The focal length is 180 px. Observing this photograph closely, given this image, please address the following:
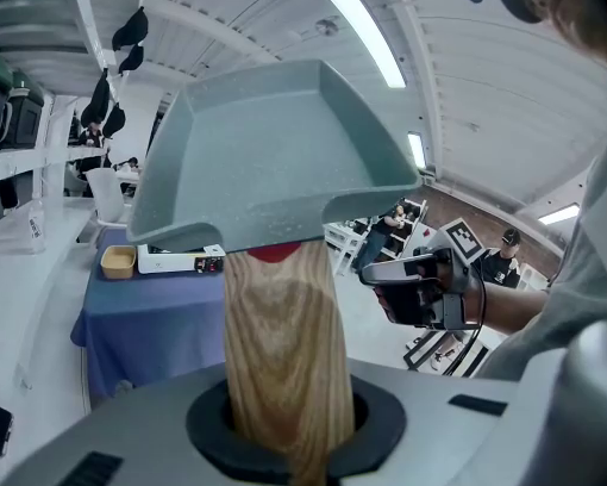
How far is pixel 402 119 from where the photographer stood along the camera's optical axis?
7.931 ft

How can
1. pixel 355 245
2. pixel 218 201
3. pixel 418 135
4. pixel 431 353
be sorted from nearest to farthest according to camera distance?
pixel 218 201 → pixel 431 353 → pixel 418 135 → pixel 355 245

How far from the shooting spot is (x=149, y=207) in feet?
0.315

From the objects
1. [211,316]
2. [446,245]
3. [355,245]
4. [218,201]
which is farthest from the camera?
[355,245]

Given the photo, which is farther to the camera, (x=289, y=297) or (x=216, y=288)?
(x=216, y=288)

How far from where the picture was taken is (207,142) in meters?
0.142

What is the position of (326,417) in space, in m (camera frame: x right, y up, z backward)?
(0.010, -0.063, -0.048)

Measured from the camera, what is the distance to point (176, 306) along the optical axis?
434 mm

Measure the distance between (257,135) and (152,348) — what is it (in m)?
0.646

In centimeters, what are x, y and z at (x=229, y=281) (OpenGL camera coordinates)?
(-2.9, -1.5, -6.6)

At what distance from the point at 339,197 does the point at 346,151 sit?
7.8cm

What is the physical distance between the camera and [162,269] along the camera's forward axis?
1.671ft

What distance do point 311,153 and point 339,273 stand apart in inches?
121.62

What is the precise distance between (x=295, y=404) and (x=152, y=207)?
5.52 inches

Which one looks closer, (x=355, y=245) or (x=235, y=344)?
(x=235, y=344)

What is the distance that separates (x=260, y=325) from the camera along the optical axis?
60 mm

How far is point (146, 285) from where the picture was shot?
1.452ft

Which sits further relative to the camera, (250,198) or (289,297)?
(250,198)

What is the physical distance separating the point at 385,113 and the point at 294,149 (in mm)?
3409

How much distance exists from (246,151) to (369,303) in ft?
9.192

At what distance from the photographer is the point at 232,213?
7.7 cm

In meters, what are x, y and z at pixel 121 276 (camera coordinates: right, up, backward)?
(-0.586, -0.101, -0.408)

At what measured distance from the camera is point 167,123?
0.116 meters
